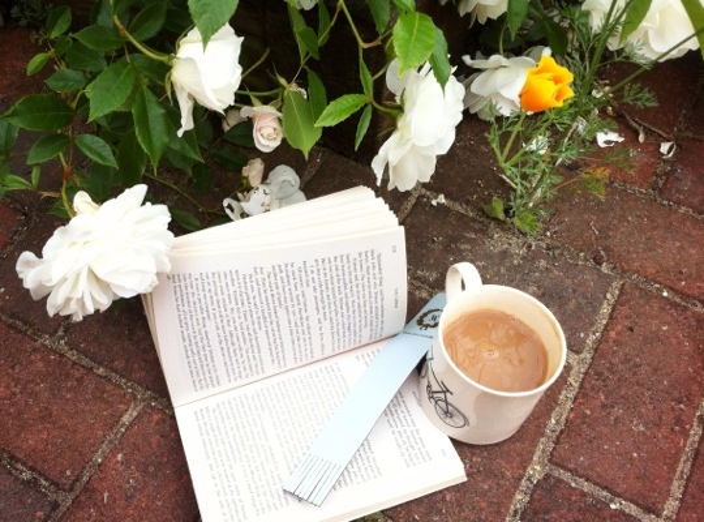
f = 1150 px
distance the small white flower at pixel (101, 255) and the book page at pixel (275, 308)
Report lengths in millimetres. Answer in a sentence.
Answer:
The distance from the small white flower at pixel (101, 255) to the book page at pixel (275, 308) is 135 mm.
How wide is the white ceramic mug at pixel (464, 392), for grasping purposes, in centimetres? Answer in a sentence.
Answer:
The breadth of the white ceramic mug at pixel (464, 392) is about 8.3 cm.
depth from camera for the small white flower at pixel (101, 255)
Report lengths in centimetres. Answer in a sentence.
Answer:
Looking through the camera, the small white flower at pixel (101, 255) is about 69.1 cm away.
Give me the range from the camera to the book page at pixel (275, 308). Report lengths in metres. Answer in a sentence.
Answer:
The book page at pixel (275, 308) is at a depth of 0.775 m.
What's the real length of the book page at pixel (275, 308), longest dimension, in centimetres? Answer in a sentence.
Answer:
The overall length of the book page at pixel (275, 308) works out to 17.4 cm.
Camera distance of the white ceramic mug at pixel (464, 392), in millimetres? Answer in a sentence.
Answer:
The distance between the lens and the white ceramic mug at pixel (464, 392) is 710 mm.
